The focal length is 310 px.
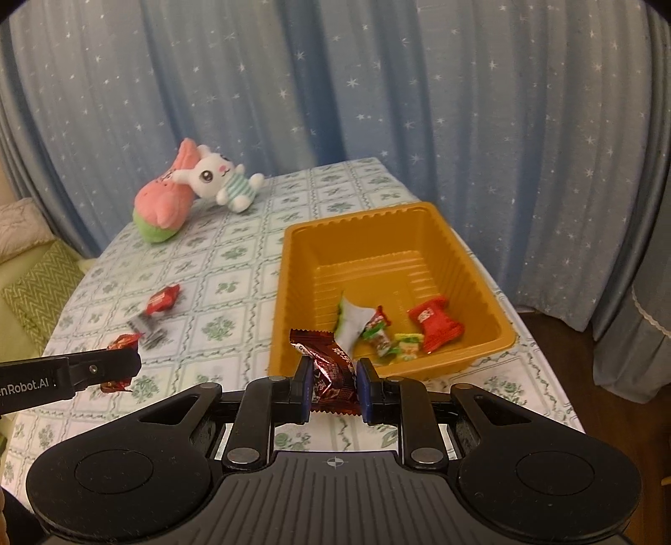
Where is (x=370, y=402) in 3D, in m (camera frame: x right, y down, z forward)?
(0.011, 0.034, 0.091)

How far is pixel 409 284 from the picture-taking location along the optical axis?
40.4 cm

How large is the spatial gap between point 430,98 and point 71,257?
1595 mm

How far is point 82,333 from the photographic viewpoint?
453 mm

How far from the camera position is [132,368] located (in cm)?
14.9

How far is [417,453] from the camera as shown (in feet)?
0.19

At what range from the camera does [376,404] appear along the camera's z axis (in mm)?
90

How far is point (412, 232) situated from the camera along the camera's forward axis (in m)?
0.44

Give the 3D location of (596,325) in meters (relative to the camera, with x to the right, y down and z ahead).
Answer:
(1.115, 0.151, 0.981)

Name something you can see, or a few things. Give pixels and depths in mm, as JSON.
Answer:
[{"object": "orange tray", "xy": [289, 294], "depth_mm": 345}, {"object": "dark brown candy packet", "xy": [331, 369], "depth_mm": 133}]

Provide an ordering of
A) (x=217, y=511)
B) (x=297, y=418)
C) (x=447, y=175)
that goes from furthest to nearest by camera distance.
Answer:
(x=447, y=175), (x=297, y=418), (x=217, y=511)

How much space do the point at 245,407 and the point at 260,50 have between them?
842 mm

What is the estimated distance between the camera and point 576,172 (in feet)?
2.50

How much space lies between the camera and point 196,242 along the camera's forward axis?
60.3 centimetres

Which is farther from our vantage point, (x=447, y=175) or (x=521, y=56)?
(x=447, y=175)

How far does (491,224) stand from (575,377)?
729 millimetres

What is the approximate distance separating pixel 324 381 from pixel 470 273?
23.4cm

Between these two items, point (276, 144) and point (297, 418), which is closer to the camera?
point (297, 418)
